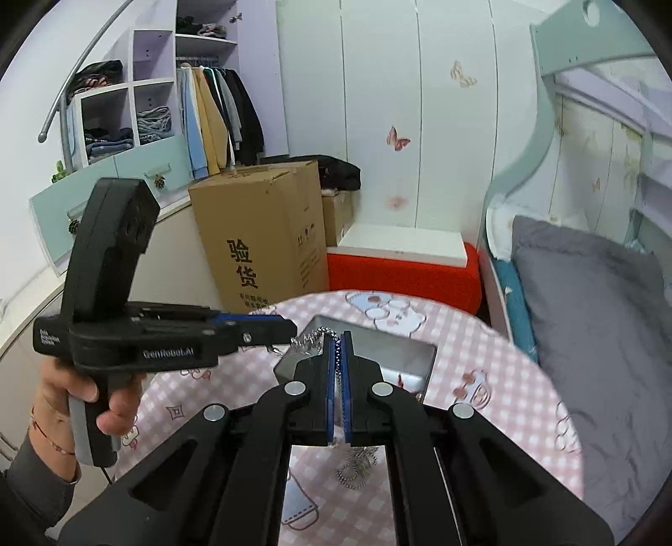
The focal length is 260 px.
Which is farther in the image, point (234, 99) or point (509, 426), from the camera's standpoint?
point (234, 99)

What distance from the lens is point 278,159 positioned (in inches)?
53.64

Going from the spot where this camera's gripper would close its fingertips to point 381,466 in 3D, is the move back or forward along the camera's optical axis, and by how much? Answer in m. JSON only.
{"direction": "forward", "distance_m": 0.068}

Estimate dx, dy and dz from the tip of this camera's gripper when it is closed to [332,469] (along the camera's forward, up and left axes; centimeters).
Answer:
(7.0, -15.2, 0.4)

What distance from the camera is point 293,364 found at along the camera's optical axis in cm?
24.2

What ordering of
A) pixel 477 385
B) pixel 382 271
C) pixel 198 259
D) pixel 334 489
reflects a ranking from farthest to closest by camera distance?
pixel 382 271 → pixel 198 259 → pixel 477 385 → pixel 334 489

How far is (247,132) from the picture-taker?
1.155 metres

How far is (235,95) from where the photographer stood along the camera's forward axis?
102.9 cm

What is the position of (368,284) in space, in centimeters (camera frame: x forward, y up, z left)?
(124.8, -5.3, -15.8)

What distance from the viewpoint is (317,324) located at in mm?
295

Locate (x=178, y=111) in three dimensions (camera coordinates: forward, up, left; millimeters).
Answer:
(819, 709, 687)

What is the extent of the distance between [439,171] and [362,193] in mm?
441

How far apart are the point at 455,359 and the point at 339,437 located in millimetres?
175

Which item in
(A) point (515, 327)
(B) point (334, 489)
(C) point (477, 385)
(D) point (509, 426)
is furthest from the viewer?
(A) point (515, 327)

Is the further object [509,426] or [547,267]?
[547,267]

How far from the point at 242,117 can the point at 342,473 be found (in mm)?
1428

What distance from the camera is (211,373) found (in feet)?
0.993

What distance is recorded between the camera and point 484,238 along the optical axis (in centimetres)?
116.9

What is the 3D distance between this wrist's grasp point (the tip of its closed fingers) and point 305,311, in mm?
277

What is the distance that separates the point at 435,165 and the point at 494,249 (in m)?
0.517

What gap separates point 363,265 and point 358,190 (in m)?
0.392

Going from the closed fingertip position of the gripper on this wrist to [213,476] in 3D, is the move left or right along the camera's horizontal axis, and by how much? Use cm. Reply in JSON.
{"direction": "left", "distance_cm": 3.1}

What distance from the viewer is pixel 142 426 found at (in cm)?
21.9

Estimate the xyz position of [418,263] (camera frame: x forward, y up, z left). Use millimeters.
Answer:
(1145, 47, -381)

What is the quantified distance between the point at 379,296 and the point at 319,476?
0.287 meters

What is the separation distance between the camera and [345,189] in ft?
3.943

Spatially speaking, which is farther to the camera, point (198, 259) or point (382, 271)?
point (382, 271)
